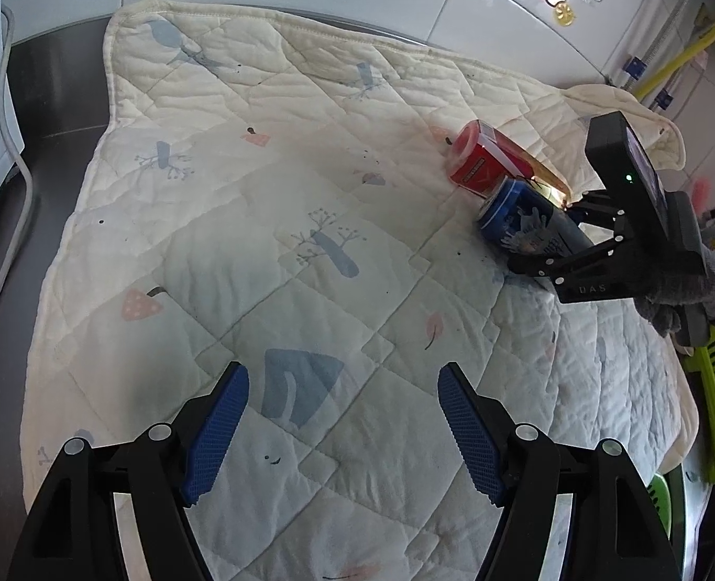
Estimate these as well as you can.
depth order the spot at pixel [394, 198] vs the spot at pixel [239, 443] - farther ... the spot at pixel [394, 198]
the spot at pixel [245, 531]/the spot at pixel [589, 108] farther from lens ... the spot at pixel [589, 108]
the spot at pixel [259, 180] distance from lens ... 0.230 m
